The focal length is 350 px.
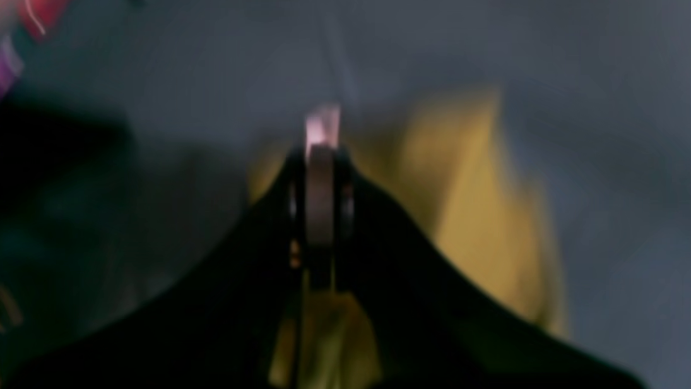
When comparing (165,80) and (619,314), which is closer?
(619,314)

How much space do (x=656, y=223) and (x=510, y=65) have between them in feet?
0.367

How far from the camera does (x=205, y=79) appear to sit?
0.862 ft

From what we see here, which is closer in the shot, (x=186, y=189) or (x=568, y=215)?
(x=568, y=215)

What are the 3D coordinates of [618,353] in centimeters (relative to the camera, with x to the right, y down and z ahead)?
(12.1, 7.1, 16.2)

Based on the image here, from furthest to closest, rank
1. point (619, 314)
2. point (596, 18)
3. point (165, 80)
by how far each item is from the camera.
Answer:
1. point (165, 80)
2. point (596, 18)
3. point (619, 314)

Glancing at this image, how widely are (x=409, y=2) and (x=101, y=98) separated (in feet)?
0.864

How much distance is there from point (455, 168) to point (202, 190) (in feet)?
0.555

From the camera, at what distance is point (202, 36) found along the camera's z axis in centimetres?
27.5

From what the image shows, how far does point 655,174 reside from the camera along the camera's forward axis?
0.584 ft

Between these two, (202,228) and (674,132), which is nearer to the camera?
(674,132)

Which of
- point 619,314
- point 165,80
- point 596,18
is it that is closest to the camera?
point 619,314

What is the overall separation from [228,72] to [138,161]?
9.8 cm

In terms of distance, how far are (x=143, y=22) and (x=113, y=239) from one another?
19.2 centimetres

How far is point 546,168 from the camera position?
190 mm

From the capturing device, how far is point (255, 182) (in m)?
0.231

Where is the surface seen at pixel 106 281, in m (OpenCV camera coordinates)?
(-0.172, 0.062, 0.241)

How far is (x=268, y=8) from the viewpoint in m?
0.270

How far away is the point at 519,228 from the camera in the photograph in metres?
0.186

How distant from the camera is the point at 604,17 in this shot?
0.208 metres

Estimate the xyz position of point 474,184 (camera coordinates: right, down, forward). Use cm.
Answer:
(7.2, -0.6, 19.7)

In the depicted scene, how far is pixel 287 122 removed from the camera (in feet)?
0.779

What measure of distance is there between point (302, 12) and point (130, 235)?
21.2 centimetres
